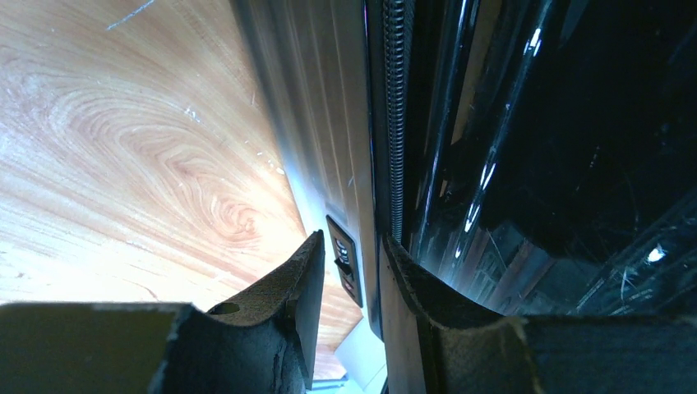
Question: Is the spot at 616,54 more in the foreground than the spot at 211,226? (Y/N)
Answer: Y

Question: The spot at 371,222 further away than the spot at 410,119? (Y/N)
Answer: Y

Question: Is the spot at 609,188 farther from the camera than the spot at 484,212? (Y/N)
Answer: N

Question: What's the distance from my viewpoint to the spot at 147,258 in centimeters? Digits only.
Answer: 22.4

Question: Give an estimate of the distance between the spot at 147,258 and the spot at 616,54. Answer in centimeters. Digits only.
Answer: 24.9

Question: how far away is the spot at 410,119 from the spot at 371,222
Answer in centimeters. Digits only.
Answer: 5.3

